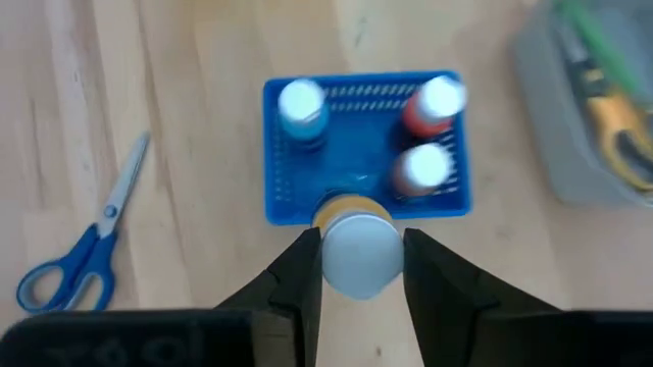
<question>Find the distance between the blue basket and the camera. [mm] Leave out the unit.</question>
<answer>303</answer>
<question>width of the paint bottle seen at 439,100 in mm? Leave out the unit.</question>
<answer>31</answer>
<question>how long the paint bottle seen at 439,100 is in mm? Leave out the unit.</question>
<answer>46</answer>
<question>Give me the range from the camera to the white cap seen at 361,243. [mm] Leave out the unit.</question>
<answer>98</answer>
